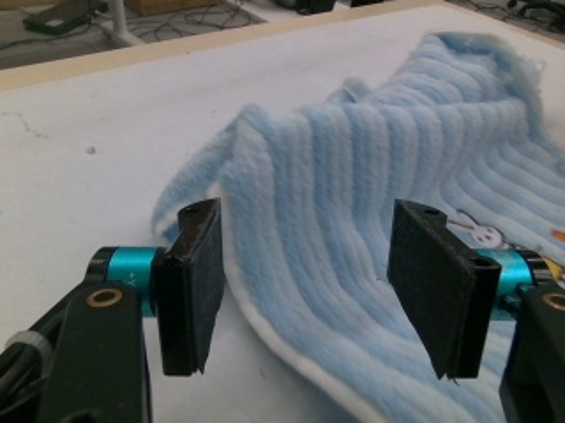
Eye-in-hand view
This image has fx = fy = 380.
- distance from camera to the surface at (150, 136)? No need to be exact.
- Its depth is about 0.23 m.
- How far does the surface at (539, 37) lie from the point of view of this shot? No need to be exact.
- I'd estimate 0.48 m.
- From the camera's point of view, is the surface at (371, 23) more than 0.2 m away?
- yes
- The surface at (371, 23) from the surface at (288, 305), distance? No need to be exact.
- Estimated: 0.40 m.
